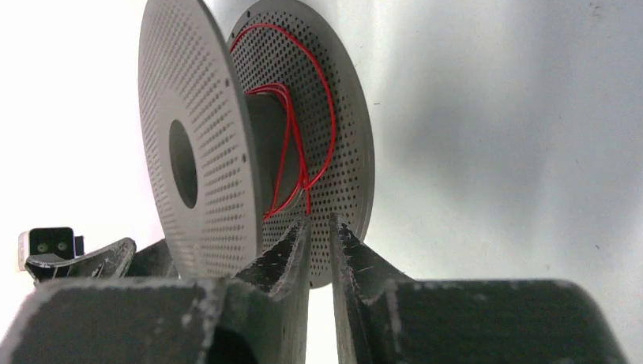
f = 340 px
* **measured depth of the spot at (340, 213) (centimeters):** 19.2
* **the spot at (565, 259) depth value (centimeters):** 10.8
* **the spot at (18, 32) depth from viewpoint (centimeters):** 52.1
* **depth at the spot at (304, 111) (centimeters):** 20.5
